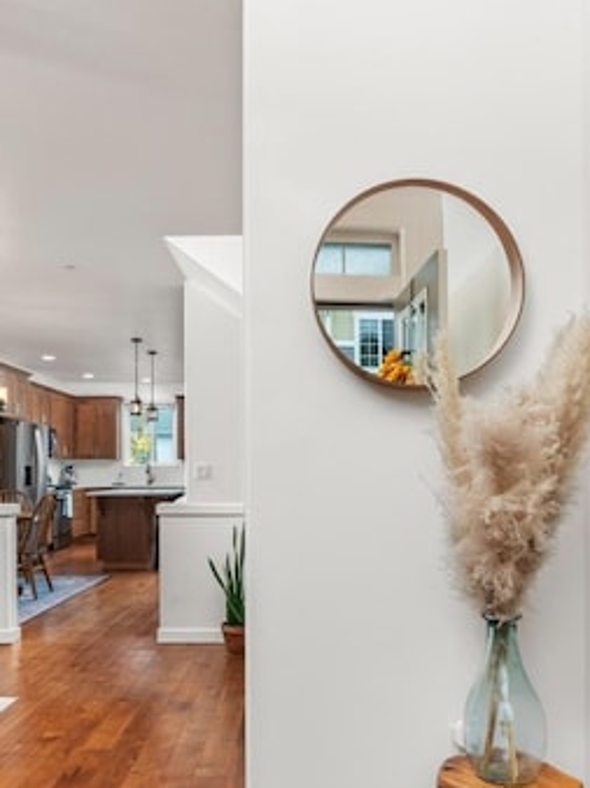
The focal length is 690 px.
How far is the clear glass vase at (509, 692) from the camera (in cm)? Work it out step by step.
Endpoints: (503, 619), (503, 785)
True size ~ 38.9 cm
Size in pixels = 785 - 619 = 166 px
Distance from the camera = focal length * true size / size in pixels = 690 * 38.9 / 166 = 161.7 cm
